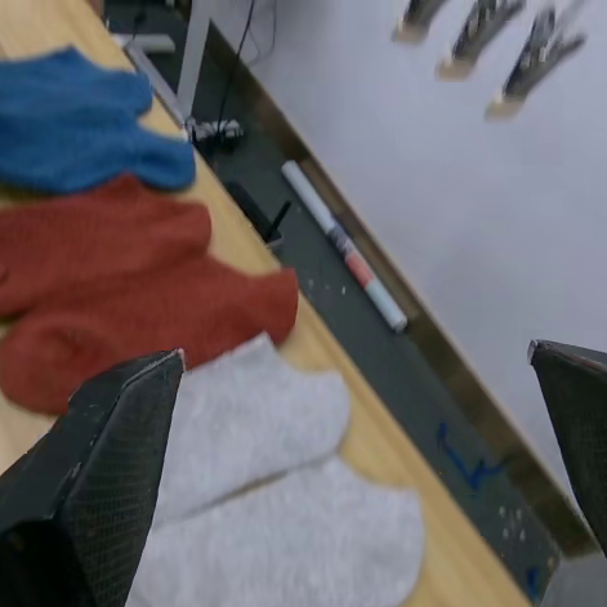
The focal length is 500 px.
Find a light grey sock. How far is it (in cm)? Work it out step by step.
Pixel: (254, 418)
Endpoints: (209, 363), (259, 479)
Span in the image = √((259 - 209)² + (479 - 363)²) = 126 px
Actual span ≈ 7.4 cm
Distance = focal length × actual span / span in the image = 500 × 7.4 / 126 = 29.4 cm
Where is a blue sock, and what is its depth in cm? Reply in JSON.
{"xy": [65, 148], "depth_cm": 35.8}
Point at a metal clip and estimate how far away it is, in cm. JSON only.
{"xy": [451, 70], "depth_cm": 24.8}
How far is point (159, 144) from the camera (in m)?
0.392
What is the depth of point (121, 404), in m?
0.074
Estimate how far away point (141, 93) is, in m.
0.427
